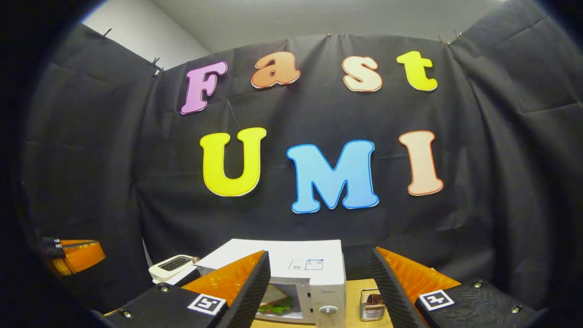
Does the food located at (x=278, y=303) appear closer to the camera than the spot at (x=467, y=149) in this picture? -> yes
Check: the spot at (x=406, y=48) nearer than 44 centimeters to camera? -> no
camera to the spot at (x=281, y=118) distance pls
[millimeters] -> That's 811 millimeters.
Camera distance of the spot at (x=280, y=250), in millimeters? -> About 569 millimeters from the camera.
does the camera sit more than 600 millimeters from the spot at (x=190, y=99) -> yes
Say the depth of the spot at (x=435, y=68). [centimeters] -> About 72.5 centimeters from the camera.
